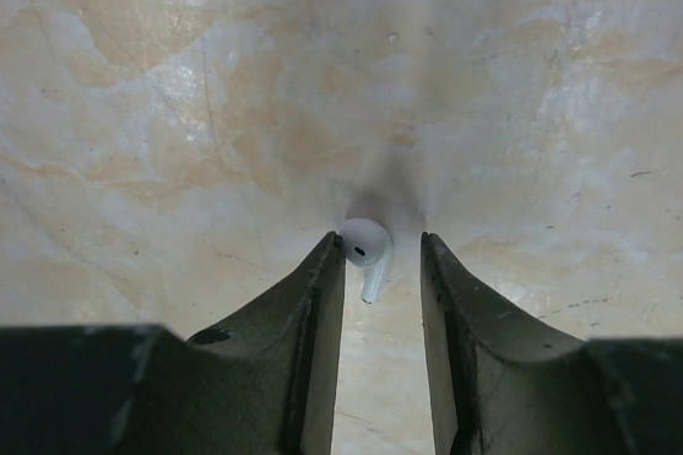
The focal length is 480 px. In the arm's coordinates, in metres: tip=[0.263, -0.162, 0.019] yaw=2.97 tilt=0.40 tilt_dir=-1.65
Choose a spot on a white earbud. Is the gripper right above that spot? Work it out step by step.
White earbud: at (367, 239)
Spot straight below the gripper: (383, 242)
Offset right in the picture ≈ -0.005 m
Offset up in the picture ≈ 0.001 m
Picture right, in the arm's axes = (cos(yaw), sin(yaw)) = (cos(2.97), sin(2.97)) = (-0.985, 0.171)
Picture up, in the arm's axes = (-sin(yaw), cos(yaw)) = (-0.171, -0.985)
Move = offset right * picture right + offset up * picture up = -0.005 * (-0.985, 0.171) + 0.001 * (-0.171, -0.985) = (0.005, -0.002) m
New position = tip + move = (0.263, -0.162) + (0.005, -0.002) = (0.268, -0.164) m
Distance to move = sqrt(0.005^2 + (-0.002)^2) = 0.005 m
Lined up (within 0.02 m)? 0.005 < 0.02, so yes
